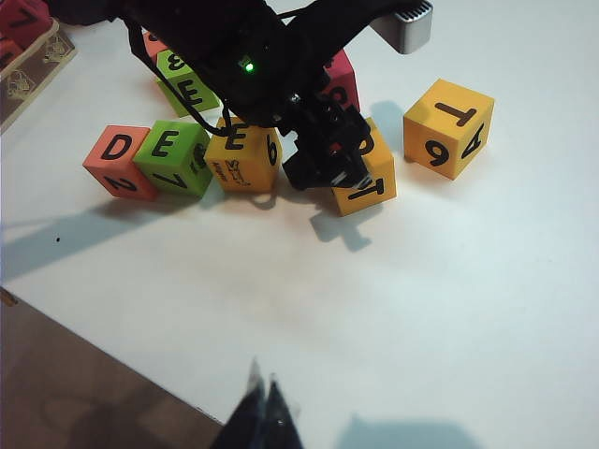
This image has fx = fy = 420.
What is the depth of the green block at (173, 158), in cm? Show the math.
Real span ≈ 6.8 cm
Endpoints: (169, 192), (179, 122)
Apparent span = √((179 − 169)² + (192 − 122)²) = 71 px
Distance from the camera = focal length × real span / apparent span = 420 × 6.8 / 71 = 40.2 cm
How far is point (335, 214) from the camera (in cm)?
36.7
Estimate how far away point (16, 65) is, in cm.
54.0
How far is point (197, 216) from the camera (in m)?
0.40
